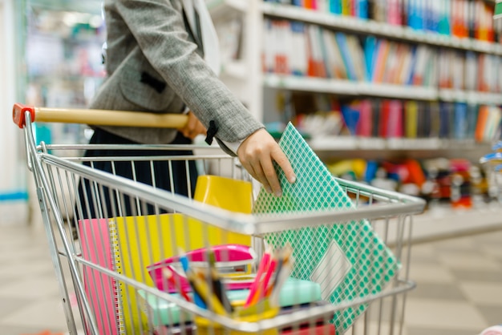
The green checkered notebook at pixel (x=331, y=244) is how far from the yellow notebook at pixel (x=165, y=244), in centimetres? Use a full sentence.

The yellow notebook at pixel (x=165, y=244) and the green checkered notebook at pixel (x=331, y=244) are 31.0 centimetres apart.

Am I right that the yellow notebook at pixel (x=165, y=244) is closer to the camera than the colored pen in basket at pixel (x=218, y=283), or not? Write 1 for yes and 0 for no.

0

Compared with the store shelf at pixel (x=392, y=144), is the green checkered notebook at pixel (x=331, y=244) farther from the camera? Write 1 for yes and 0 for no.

0

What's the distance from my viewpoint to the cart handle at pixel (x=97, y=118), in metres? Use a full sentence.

The camera is separated from the cart handle at pixel (x=97, y=118) by 1.280 metres.

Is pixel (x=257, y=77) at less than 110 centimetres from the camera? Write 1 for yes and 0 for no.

0

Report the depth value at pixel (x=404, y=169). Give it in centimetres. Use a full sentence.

Pixel (x=404, y=169) lies at roughly 334.7 centimetres from the camera.

